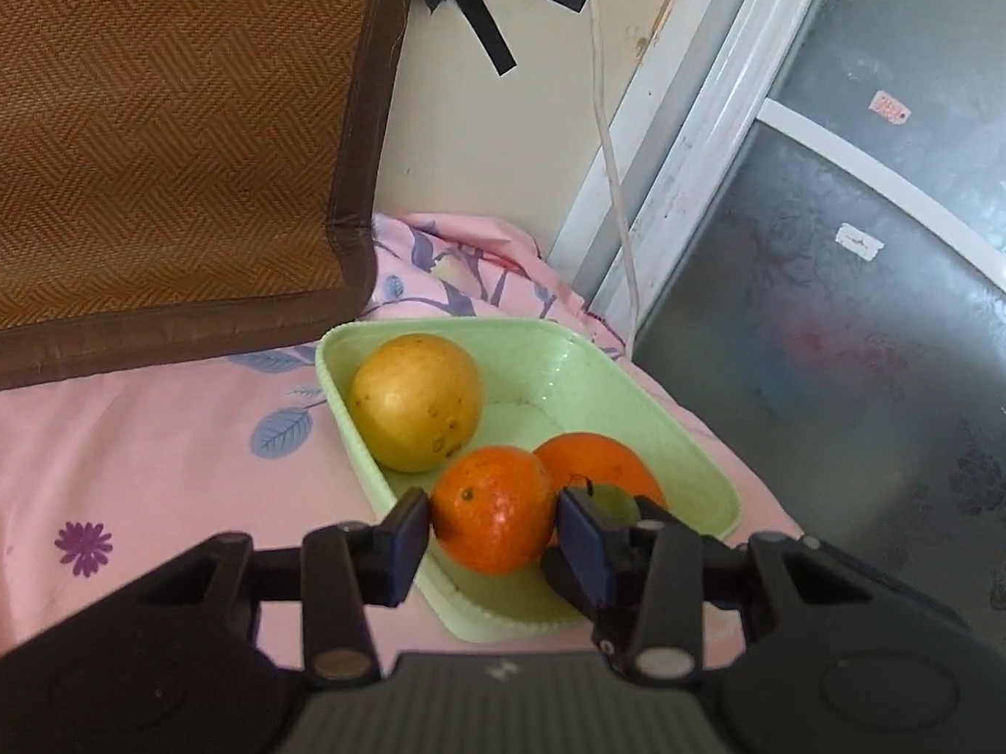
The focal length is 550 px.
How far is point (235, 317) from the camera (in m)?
0.30
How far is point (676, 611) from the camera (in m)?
0.07
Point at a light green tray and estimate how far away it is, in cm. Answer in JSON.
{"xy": [548, 383], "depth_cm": 33.9}
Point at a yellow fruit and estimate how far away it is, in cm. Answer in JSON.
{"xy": [414, 400], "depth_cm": 22.6}
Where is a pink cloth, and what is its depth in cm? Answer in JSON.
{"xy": [47, 496], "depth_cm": 16.6}
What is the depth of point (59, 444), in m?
0.19
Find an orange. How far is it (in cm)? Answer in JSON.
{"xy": [495, 496], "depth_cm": 13.8}
